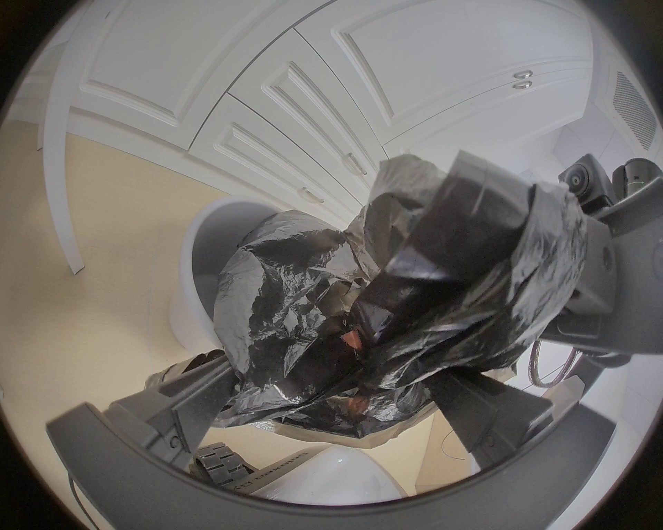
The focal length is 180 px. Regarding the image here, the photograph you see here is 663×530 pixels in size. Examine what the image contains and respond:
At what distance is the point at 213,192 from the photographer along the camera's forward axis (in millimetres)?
452

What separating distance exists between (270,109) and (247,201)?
0.908ft

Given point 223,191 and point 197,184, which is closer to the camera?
point 197,184

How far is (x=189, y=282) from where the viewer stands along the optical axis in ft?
0.404

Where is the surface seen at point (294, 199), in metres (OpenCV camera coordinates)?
(-0.129, -0.234, 0.606)

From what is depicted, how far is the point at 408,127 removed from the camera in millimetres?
424

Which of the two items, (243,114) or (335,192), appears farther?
(335,192)

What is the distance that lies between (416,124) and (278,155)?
416 mm

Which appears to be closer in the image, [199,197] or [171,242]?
[171,242]

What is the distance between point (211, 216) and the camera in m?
0.174

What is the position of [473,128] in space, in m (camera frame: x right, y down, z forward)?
(0.507, -0.487, 0.427)

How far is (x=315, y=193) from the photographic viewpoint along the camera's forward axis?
23.78 inches

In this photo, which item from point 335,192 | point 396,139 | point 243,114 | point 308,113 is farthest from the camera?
point 335,192

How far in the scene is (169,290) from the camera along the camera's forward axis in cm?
27.4

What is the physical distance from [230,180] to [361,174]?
41.8 cm

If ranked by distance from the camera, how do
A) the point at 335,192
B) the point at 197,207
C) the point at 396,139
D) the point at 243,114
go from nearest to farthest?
the point at 243,114, the point at 197,207, the point at 396,139, the point at 335,192

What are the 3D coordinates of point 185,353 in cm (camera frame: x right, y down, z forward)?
(-26.9, 16.3, 25.2)

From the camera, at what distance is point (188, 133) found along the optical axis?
0.930 ft

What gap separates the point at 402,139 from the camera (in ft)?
1.517

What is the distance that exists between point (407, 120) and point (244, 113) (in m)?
0.432

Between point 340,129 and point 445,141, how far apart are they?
0.395 m

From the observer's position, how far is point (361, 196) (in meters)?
0.676

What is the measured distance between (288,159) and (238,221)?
318 millimetres
